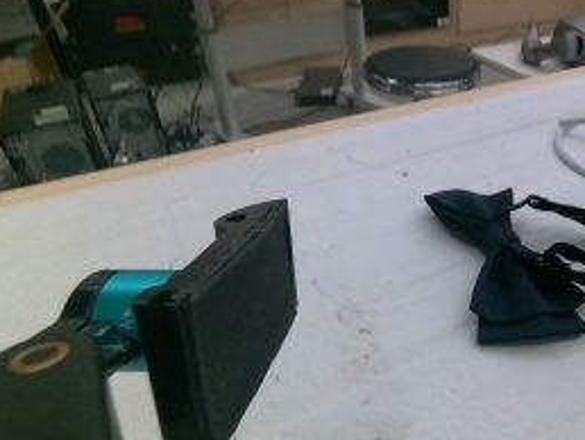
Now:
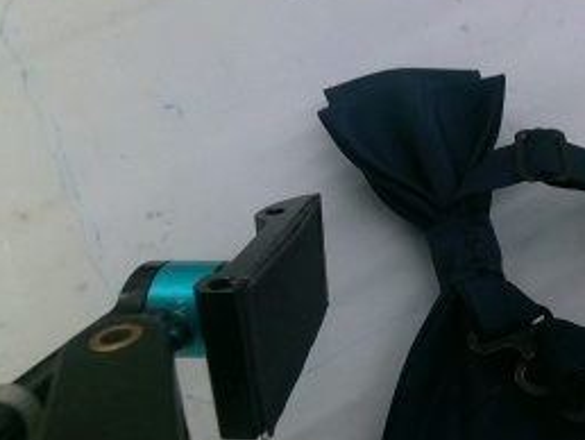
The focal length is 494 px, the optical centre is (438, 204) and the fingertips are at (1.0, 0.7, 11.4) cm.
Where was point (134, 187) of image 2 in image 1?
[322, 237]
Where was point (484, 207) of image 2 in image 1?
[508, 217]
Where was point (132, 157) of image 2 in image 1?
[321, 228]
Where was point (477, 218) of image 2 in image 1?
[506, 221]
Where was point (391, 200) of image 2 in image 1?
[462, 228]
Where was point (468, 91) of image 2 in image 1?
[495, 191]
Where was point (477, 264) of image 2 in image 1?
[509, 237]
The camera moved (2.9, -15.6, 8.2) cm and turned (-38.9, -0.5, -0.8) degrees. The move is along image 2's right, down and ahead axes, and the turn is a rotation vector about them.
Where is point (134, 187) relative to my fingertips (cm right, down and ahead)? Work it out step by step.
Same point in image 1: (322, 237)
Lens distortion: small
With the camera's turn undone = (322, 237) rotated by (38.9, 0.5, 0.8) degrees = (304, -145)
Disparity in y = -145 - 187 = -332 px
Pixels from centre = -145 - 204 = -349 px
Depth = (focal length * move down - pixels from centre * move ahead) / disparity = (494 * (-15.6) - (-349) * 8.2) / (-332) = (-7706.4 - (-2861.8)) / (-332) = -4844.6 / (-332) = 14.6 cm
Right of the camera = (x - centre x) * depth / focal length = (134 - 438) * 14.6 / 494 = -9.0 cm
Down from the camera = (y - centre y) * depth / focal length = (187 - 204) * 14.6 / 494 = -0.5 cm
Offset = (right, down, depth) - fingertips = (-9.0, -0.5, 14.6) - (1.0, 0.7, 11.4) = (-10.0, -1.2, 3.2) cm
Would closing now pinch that exact spot? no
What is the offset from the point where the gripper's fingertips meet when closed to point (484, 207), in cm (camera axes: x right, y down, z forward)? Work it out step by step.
Same point in image 1: (508, 217)
Lens distortion: small
With the camera's turn undone = (508, 217) rotated by (38.9, 0.5, 0.8) degrees = (534, -172)
Disparity in y = -172 - 207 = -379 px
Pixels from centre = -172 - 204 = -376 px
Depth = (focal length * move down - pixels from centre * move ahead) / disparity = (494 * (-15.6) - (-376) * 8.2) / (-379) = (-7706.4 - (-3083.2)) / (-379) = -4623.2 / (-379) = 12.2 cm
Right of the camera = (x - centre x) * depth / focal length = (484 - 438) * 12.2 / 494 = 1.1 cm
Down from the camera = (y - centre y) * depth / focal length = (207 - 204) * 12.2 / 494 = 0.1 cm
Offset = (right, down, depth) - fingertips = (1.1, 0.1, 12.2) - (1.0, 0.7, 11.4) = (0.1, -0.6, 0.8) cm
Would closing now pinch that exact spot? maybe
